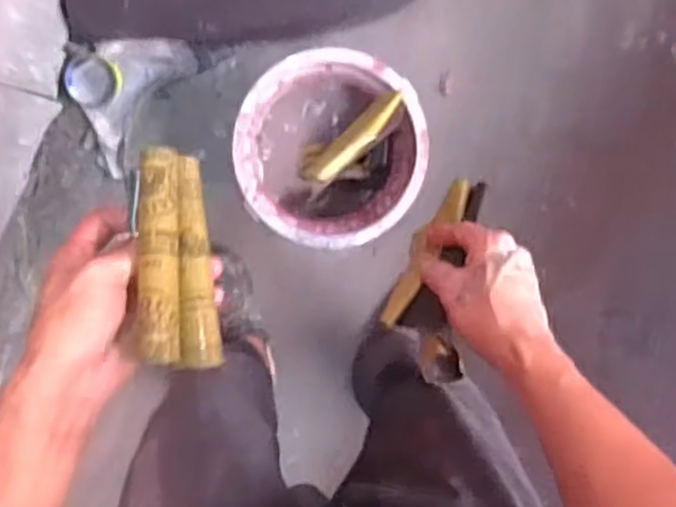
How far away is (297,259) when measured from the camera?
1300 mm

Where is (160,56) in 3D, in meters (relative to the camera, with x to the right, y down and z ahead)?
(-0.279, -0.309, 1.182)

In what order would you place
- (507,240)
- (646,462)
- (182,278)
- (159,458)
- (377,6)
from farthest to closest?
(377,6), (159,458), (507,240), (182,278), (646,462)

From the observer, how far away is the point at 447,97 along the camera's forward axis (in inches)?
50.60

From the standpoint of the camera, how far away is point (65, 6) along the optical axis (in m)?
1.065

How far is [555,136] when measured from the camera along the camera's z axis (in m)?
1.345

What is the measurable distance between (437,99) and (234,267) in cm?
44.4

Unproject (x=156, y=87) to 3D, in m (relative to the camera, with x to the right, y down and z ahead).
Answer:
(-0.290, -0.265, 1.201)

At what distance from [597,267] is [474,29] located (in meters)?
0.484

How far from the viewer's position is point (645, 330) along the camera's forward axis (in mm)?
1398

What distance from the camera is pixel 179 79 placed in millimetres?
1211

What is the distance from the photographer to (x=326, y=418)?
1.268 m

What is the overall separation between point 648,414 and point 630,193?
1.303 feet

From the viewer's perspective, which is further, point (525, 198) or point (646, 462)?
point (525, 198)

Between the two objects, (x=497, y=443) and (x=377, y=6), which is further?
(x=377, y=6)

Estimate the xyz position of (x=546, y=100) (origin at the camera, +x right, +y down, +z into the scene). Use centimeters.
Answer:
(35.8, -26.3, 132.2)

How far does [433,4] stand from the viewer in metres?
1.248

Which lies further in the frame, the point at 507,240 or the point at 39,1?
the point at 39,1

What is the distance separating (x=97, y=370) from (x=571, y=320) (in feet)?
3.640

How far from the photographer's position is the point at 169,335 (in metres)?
0.464

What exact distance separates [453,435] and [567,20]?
83.3 cm

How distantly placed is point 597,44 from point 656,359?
568 millimetres

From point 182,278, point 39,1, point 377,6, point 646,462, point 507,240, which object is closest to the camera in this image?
point 646,462
